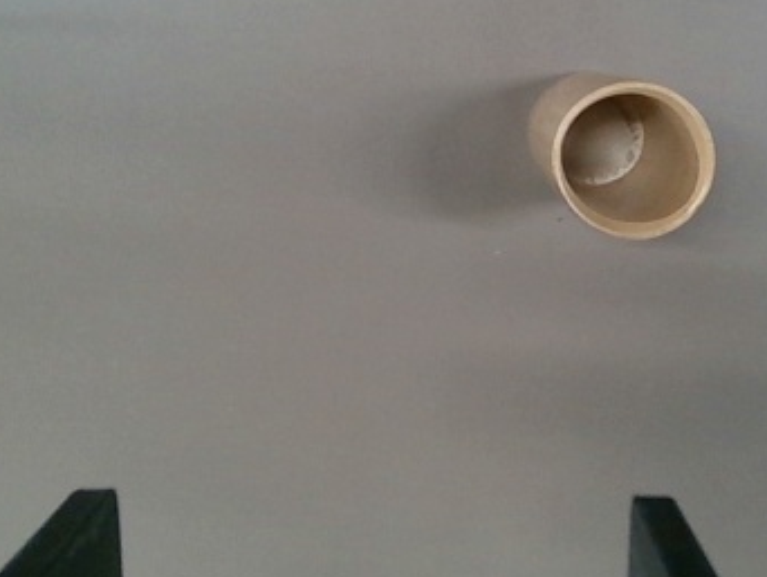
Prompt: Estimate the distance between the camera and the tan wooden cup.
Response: 54.3 cm

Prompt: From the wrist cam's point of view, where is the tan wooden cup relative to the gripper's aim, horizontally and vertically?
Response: right: 12.8 cm, up: 4.6 cm

